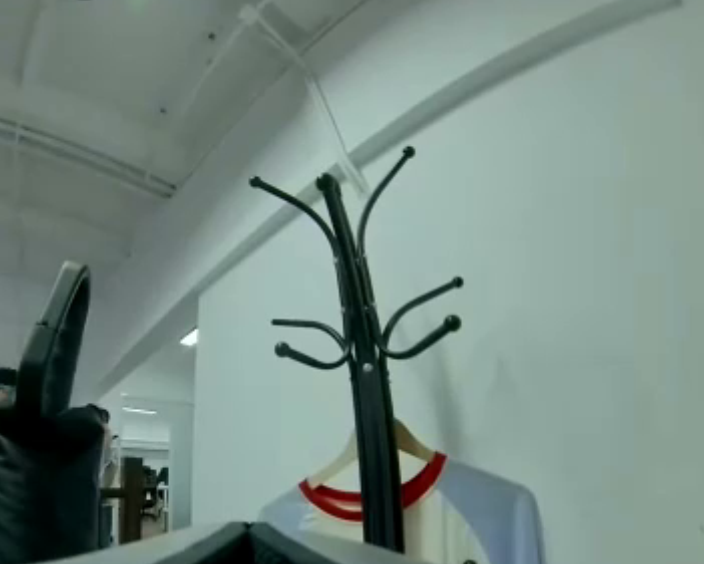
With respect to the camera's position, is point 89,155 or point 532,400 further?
point 89,155

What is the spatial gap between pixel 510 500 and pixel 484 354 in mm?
333

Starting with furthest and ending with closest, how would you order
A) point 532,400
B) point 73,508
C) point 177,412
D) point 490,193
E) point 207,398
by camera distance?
point 177,412 > point 207,398 > point 490,193 > point 532,400 > point 73,508

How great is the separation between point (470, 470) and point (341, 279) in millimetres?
347

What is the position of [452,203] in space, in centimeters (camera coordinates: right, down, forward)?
(27.2, -21.3, 86.9)

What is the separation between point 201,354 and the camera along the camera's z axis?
1.368m

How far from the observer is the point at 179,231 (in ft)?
6.701

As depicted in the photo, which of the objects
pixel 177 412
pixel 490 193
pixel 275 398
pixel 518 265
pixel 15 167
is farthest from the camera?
pixel 177 412

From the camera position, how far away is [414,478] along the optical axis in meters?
0.406

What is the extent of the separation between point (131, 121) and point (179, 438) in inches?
181.59

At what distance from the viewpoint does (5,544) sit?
3.7 centimetres

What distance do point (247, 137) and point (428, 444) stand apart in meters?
1.913

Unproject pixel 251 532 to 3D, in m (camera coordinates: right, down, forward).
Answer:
(-0.029, 0.085, 0.076)

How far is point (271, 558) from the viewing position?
0.065m

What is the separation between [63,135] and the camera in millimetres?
1669

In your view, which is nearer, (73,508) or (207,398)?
(73,508)

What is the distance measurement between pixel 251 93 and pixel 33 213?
2547mm

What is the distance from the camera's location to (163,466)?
13.211ft

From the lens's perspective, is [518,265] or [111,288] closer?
[518,265]

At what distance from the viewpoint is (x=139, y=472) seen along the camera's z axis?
1657mm

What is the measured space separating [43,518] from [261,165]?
5.622 ft

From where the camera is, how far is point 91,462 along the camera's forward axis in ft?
0.295

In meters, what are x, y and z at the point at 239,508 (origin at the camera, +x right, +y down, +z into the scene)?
(-0.361, 0.806, 0.829)
